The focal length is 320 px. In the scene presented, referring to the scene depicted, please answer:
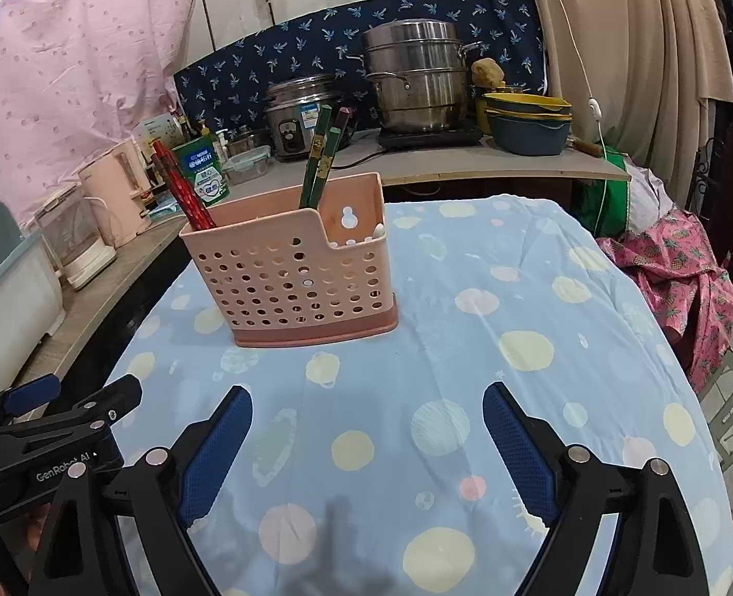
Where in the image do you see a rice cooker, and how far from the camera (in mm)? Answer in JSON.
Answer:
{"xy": [305, 116], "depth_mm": 819}

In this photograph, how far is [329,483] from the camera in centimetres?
21.0

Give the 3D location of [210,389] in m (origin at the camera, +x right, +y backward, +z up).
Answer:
(-0.162, -0.296, -0.094)

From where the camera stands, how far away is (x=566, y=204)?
71.8 centimetres

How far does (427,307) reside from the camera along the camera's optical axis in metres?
0.34

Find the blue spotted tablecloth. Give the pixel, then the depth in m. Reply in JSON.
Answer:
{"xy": [470, 329], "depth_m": 0.304}

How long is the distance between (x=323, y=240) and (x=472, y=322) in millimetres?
168

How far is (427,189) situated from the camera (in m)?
0.68

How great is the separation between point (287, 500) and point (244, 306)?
0.614 ft

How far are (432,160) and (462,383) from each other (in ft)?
1.97

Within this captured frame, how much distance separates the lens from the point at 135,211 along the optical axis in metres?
0.64

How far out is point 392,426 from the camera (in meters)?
0.24

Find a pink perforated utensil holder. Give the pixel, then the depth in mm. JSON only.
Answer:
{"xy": [289, 272], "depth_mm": 274}

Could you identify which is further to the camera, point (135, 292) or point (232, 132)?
point (232, 132)

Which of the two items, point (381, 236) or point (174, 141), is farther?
point (174, 141)

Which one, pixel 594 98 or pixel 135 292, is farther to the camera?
pixel 594 98

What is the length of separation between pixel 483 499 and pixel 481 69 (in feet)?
3.29

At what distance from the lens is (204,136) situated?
2.220 feet

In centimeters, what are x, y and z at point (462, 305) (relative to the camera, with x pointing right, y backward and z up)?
(10.2, -33.3, -0.8)

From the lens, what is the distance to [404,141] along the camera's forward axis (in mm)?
771
